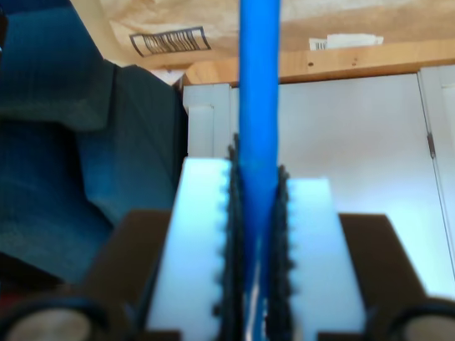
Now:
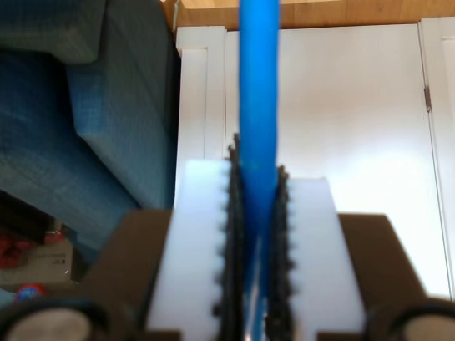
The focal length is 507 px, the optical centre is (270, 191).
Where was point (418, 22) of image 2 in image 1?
[417, 71]
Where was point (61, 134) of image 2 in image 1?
[72, 201]
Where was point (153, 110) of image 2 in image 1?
[161, 169]
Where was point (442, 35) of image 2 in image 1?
[441, 83]
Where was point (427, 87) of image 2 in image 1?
[429, 134]
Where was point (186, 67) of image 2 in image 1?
[193, 123]
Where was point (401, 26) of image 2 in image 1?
[400, 76]
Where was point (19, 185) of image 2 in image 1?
[31, 253]
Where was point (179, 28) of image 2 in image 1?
[186, 87]
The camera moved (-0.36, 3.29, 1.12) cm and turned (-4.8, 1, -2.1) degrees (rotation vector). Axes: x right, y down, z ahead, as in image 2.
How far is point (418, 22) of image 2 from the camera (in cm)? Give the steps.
Match in image 1: (417, 71)
Lens distortion: small
Without the rotation = (417, 71) rotated by (4.8, -1, 2.1) degrees = (416, 31)
Parallax in y = 31 − 22 = 9 px, too small to triangulate
Depth by eye ≈ 199.4 cm
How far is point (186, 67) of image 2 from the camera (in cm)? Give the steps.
Match in image 1: (193, 123)
Lens distortion: small
Without the rotation = (193, 123) rotated by (4.8, -1, 2.1) degrees = (186, 76)
Parallax in y = 76 − 67 = 9 px, too small to triangulate
Depth by eye ≈ 201.6 cm
